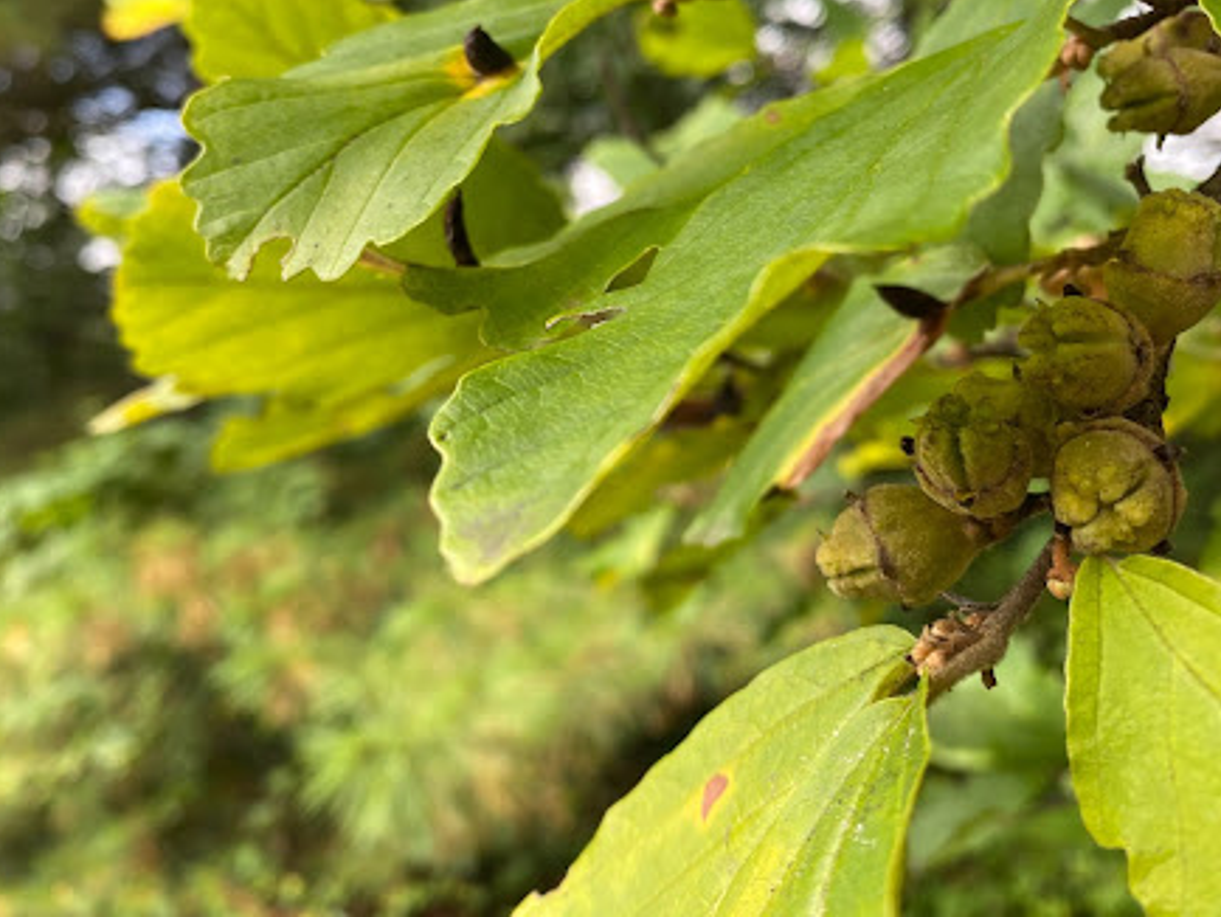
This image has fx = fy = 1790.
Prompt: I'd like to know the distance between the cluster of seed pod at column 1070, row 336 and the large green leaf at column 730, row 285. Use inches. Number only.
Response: 1.1

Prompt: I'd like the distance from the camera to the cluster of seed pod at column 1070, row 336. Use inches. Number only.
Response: 5.2

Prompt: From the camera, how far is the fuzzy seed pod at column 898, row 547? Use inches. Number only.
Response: 5.4

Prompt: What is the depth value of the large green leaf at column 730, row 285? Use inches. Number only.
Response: 4.8

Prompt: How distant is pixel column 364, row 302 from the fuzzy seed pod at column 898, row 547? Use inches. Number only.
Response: 2.8

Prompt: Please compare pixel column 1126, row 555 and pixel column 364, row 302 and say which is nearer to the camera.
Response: pixel column 1126, row 555

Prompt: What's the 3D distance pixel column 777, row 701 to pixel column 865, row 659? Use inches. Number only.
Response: 0.3

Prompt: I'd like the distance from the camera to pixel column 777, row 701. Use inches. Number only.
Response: 5.5

